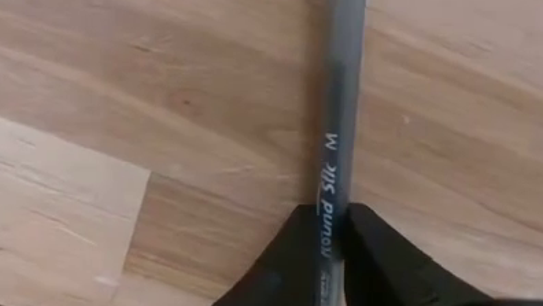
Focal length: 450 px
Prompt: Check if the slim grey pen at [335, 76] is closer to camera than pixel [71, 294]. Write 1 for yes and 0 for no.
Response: 1

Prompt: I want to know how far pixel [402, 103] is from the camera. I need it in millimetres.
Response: 93

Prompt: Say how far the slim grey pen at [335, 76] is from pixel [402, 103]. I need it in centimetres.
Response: 1.6

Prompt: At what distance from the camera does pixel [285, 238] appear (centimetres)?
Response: 8.3

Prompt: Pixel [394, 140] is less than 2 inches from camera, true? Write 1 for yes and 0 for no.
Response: 0

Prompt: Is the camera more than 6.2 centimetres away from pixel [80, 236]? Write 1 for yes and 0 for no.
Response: 1

